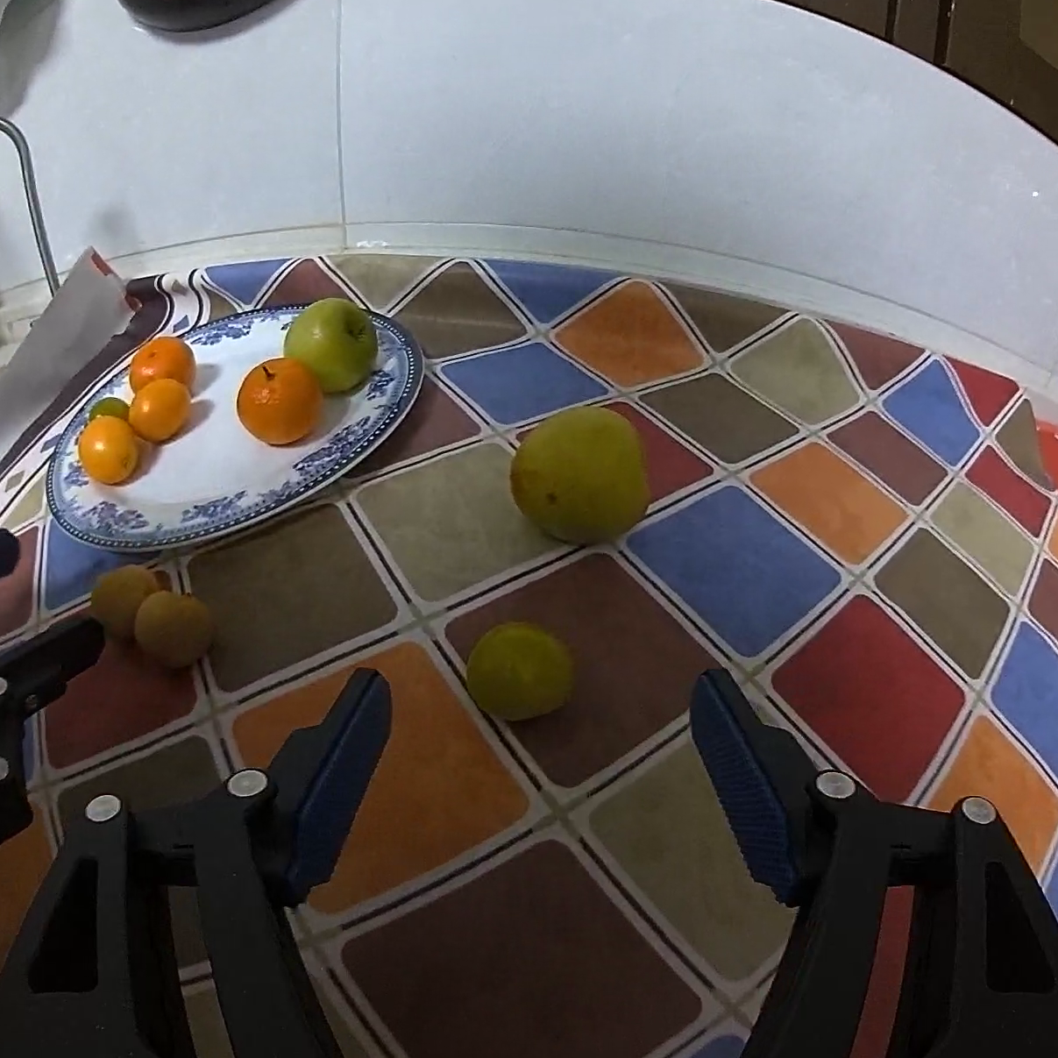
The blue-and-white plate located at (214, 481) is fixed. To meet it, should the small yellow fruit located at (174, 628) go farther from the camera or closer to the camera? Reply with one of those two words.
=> Farther.
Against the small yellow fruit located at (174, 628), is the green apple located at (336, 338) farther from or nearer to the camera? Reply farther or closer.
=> Farther.
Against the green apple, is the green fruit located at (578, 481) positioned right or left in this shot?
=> Right.
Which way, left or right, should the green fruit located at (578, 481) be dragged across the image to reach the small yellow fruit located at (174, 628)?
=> Left.
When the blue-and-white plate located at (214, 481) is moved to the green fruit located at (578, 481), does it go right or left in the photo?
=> Right.
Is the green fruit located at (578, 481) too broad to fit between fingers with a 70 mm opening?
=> No.
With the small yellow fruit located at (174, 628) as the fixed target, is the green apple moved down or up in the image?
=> Down.
